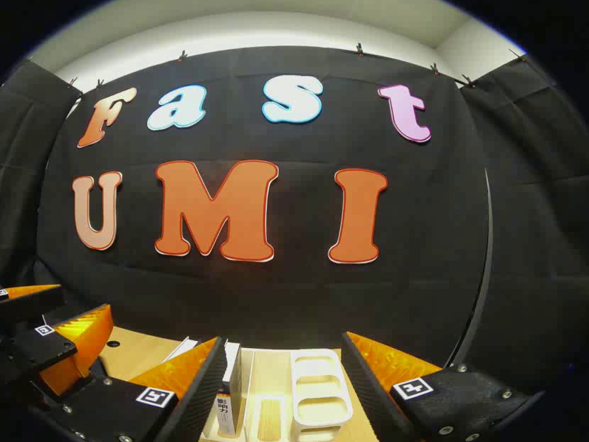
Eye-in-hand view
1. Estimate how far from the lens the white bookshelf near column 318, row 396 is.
28.6 centimeters.
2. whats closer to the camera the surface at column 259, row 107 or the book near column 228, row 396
The book near column 228, row 396.
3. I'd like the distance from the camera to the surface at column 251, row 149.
61.4 centimeters.
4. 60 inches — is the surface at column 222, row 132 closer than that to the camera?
Yes.
